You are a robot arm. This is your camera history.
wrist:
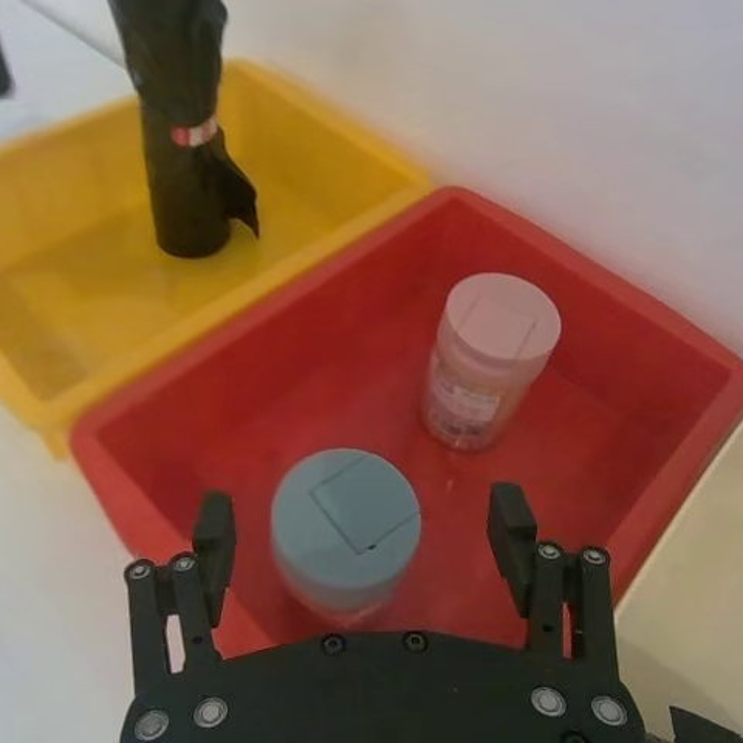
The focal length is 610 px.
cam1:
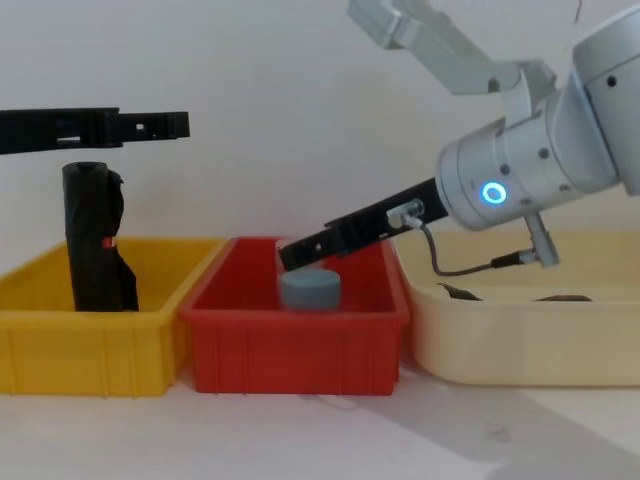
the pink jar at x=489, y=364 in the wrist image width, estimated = 4.6 cm
